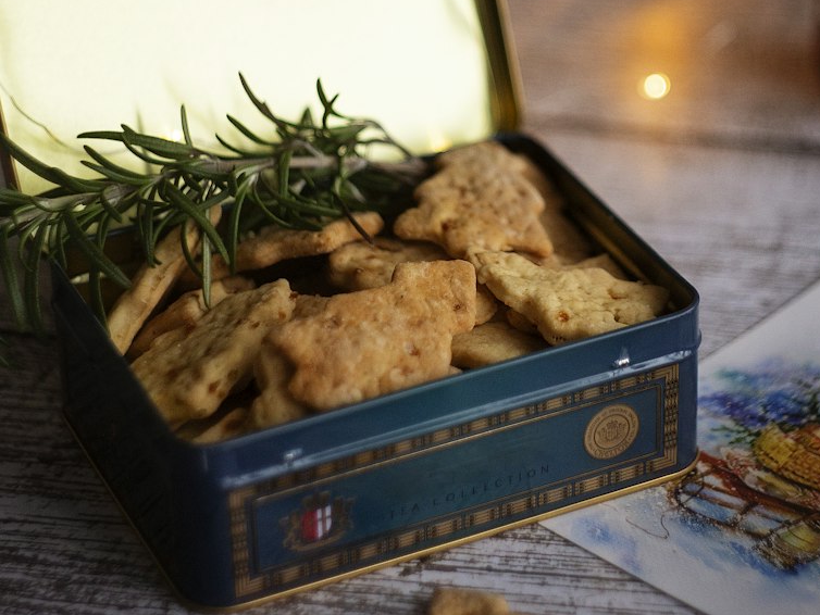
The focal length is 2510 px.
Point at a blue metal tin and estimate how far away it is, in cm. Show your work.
Location: (397, 449)
Edges: (117, 498), (695, 385)
Apparent size = √((695 − 117)² + (498 − 385)²) = 589 px
Actual size ≈ 17.0 cm
Depth = focal length × actual size / apparent size = 2510 × 17.0 / 589 = 72.4 cm
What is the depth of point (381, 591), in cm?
73.1
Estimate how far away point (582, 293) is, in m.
0.754
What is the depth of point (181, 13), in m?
0.824
